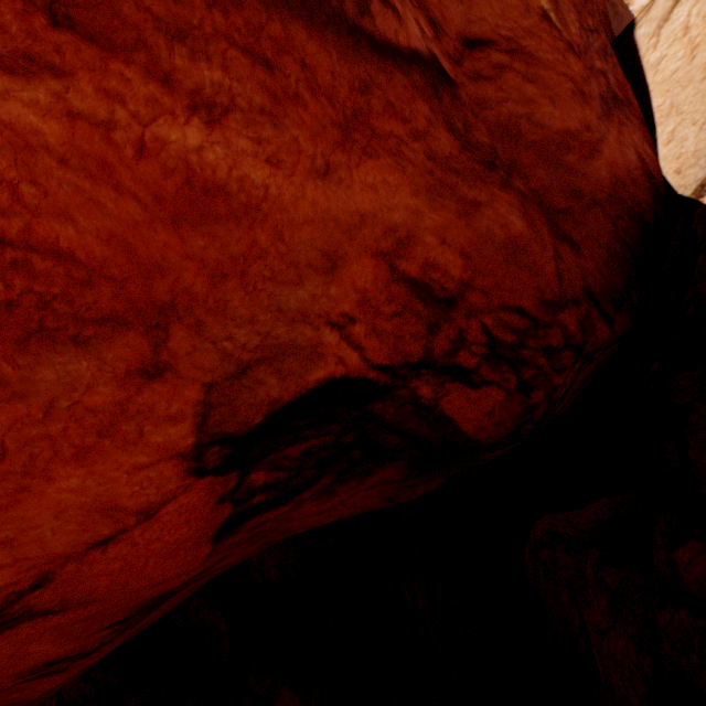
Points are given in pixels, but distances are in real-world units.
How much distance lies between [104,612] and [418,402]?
324 cm

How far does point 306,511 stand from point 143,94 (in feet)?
11.4

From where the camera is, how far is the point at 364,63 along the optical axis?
2018mm

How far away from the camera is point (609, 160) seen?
366cm

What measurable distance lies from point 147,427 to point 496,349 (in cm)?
287

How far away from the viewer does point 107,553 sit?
2.35 meters

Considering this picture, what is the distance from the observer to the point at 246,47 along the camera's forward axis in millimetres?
1517

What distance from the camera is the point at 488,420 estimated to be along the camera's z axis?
12.3 feet

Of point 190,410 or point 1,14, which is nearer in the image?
point 1,14

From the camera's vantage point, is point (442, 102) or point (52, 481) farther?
point (442, 102)

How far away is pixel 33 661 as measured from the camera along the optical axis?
2.79 metres

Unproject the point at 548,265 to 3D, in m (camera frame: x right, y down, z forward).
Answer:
(1.75, -0.78, 3.15)

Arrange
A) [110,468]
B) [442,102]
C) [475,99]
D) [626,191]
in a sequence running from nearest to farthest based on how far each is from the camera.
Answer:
[110,468]
[442,102]
[475,99]
[626,191]

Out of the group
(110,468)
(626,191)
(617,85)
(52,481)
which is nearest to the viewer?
(52,481)

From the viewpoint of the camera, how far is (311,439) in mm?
2887

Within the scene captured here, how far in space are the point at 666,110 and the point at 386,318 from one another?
15.5 feet

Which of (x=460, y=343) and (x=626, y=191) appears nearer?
(x=460, y=343)

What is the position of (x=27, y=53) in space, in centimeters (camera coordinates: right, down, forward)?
(-100, -91, 108)

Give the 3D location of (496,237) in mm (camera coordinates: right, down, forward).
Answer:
(1136, -910, 2785)

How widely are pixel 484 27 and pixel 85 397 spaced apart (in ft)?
13.9

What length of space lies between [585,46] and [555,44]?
87 cm

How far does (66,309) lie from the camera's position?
1440 mm

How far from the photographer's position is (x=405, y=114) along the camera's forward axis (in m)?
2.28
